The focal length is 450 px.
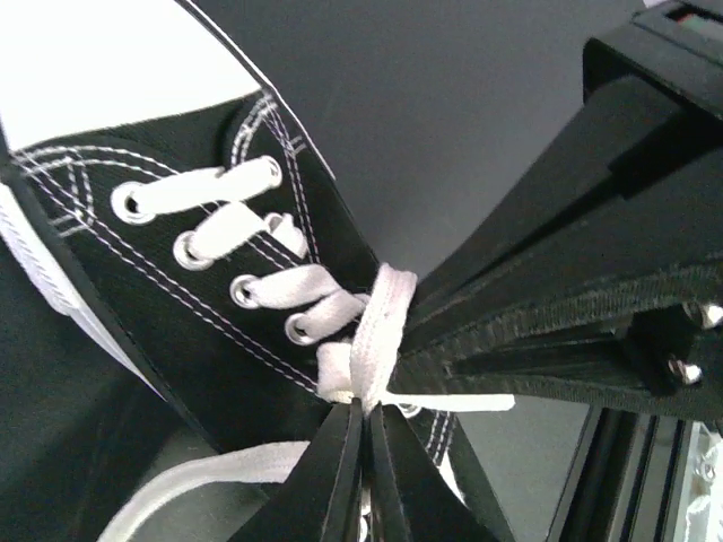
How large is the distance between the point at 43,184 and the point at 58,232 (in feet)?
0.04

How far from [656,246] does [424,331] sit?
0.04 meters

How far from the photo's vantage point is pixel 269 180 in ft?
0.41

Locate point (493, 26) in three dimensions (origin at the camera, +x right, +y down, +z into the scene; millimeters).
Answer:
(84, -159, 282)

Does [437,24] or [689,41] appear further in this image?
[437,24]

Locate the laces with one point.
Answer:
(379, 329)

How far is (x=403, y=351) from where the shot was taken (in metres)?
0.09

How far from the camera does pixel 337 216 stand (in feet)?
0.48

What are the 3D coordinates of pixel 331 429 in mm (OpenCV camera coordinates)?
(-5, 27, 76)

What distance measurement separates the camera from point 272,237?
11.2cm

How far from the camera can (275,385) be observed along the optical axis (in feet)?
0.39

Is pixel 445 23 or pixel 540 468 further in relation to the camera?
pixel 445 23

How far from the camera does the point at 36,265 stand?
0.10m

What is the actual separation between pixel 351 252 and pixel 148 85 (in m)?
0.07

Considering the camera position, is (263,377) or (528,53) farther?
(528,53)

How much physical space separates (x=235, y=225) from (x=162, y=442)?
70 millimetres

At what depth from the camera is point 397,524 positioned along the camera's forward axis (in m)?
0.05

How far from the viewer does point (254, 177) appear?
0.12m
